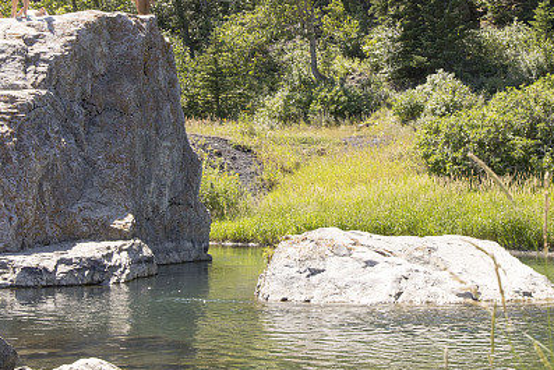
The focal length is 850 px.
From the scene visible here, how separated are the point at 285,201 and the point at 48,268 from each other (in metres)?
8.71

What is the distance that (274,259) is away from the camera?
12.6m

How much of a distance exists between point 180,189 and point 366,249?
6.73 m

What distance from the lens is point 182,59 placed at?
4146 cm

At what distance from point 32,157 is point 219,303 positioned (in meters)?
4.65

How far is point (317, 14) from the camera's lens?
4028 centimetres

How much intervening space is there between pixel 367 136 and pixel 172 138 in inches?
562

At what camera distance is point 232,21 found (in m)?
45.8

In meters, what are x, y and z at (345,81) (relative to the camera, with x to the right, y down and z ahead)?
(3.27, -4.95, 40.32)

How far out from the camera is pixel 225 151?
27498 millimetres

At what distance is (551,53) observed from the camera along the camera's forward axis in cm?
3906

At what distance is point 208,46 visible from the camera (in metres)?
45.0

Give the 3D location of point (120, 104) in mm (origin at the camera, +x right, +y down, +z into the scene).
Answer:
(-2960, -1560, 16539)

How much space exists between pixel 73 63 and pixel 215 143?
1253cm

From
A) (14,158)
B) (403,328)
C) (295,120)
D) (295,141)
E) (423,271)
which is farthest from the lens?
(295,120)

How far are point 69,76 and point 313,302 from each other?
6.74 meters

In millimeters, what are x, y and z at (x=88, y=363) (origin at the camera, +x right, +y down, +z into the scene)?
(-1562, 1488, 7487)

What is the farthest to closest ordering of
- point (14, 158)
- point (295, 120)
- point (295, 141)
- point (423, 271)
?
point (295, 120) → point (295, 141) → point (14, 158) → point (423, 271)

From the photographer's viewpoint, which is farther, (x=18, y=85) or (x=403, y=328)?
(x=18, y=85)

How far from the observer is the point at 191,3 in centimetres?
5011

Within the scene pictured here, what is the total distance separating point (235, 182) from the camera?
2362cm

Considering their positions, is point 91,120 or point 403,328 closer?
point 403,328

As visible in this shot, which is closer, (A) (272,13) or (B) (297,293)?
(B) (297,293)
